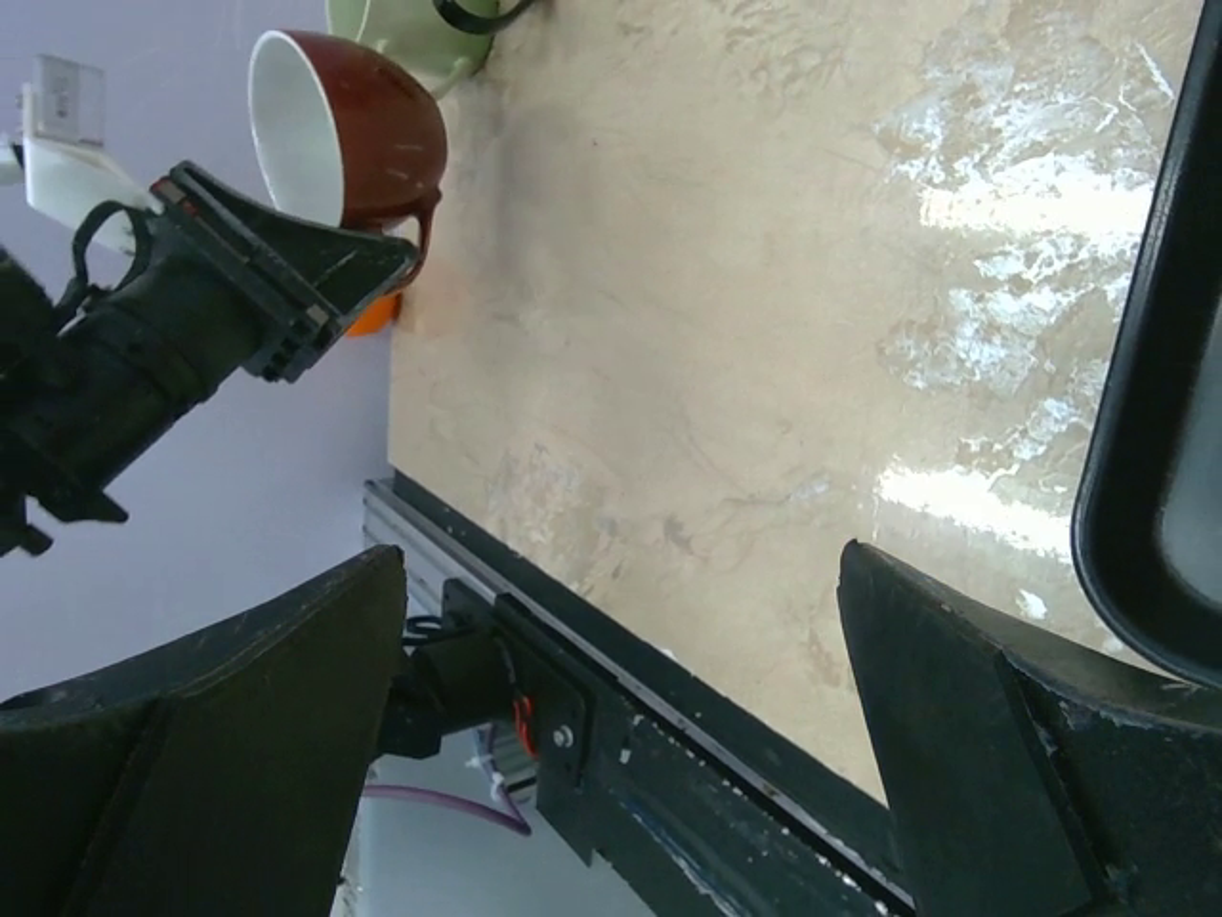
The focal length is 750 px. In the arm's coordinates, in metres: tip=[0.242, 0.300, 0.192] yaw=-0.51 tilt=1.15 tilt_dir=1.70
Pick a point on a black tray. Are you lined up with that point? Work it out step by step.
Black tray: at (1148, 514)
Spot straight below the gripper: (1035, 508)
Error right in the picture ≈ 0.035 m
Error up in the picture ≈ 0.001 m
Picture right, in the arm's axes = (cos(yaw), sin(yaw)) = (cos(-0.51), sin(-0.51)) = (0.873, -0.488)
Picture up, in the arm's axes = (-sin(yaw), cos(yaw)) = (0.488, 0.873)
Move = error right · picture right + error up · picture up = 0.035 · (0.873, -0.488) + 0.001 · (0.488, 0.873) = (0.031, -0.016) m
Goal = tip + move = (0.242, 0.300) + (0.031, -0.016) = (0.273, 0.284) m
Length of the move = √(0.031² + (-0.016)²) = 0.035 m
Lined up (within 0.02 m)? 0.035 ≥ 0.02, so no
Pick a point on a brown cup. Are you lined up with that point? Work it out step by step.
Brown cup: at (350, 134)
Spot straight below the gripper: (1035, 508)
Error right in the picture ≈ -0.265 m
Error up in the picture ≈ 0.173 m
Picture right, in the arm's axes = (cos(yaw), sin(yaw)) = (cos(-0.51), sin(-0.51)) = (0.873, -0.488)
Picture up, in the arm's axes = (-sin(yaw), cos(yaw)) = (0.488, 0.873)
Move = error right · picture right + error up · picture up = -0.265 · (0.873, -0.488) + 0.173 · (0.488, 0.873) = (-0.147, 0.280) m
Goal = tip + move = (0.242, 0.300) + (-0.147, 0.280) = (0.095, 0.580) m
Length of the move = √((-0.147)² + 0.280²) = 0.316 m
Lined up (within 0.02 m)? 0.316 ≥ 0.02, so no
